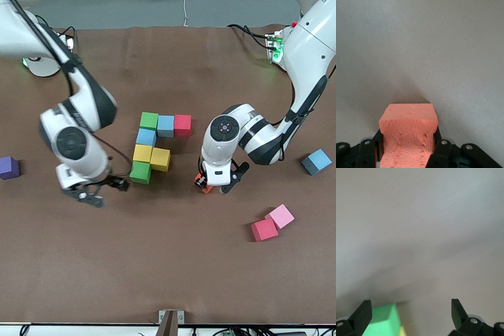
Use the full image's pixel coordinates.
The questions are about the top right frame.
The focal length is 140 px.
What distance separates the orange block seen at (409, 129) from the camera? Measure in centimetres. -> It's about 13.0 cm away.
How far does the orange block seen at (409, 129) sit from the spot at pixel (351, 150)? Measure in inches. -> It comes to 2.0 in.
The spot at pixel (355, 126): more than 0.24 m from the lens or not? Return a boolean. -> False
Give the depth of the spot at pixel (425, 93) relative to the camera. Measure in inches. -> The depth is 7.5 in.
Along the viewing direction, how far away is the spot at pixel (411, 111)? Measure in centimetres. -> The spot at pixel (411, 111) sits about 14.9 cm away.
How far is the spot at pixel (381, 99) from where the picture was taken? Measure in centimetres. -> 18.9 cm or so.
